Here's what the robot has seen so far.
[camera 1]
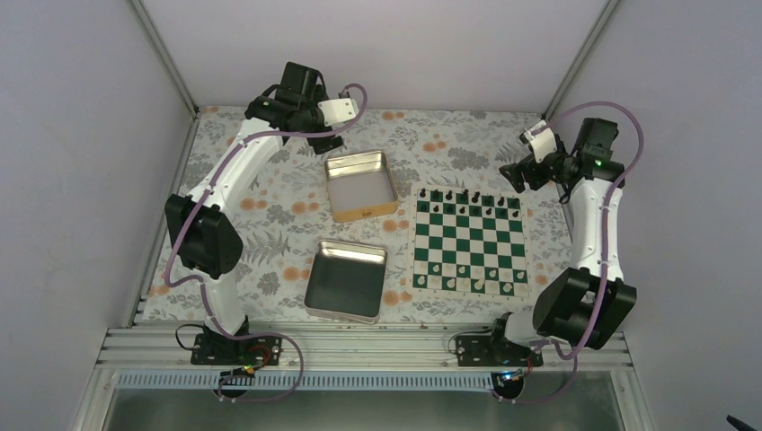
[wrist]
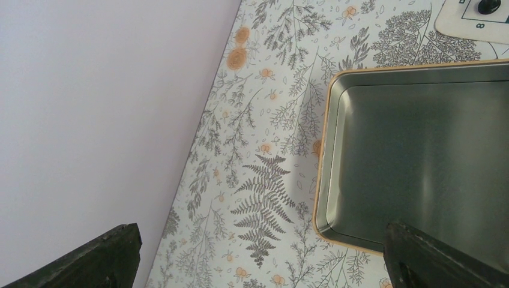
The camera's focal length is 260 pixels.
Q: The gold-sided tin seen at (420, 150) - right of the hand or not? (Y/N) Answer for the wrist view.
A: Y
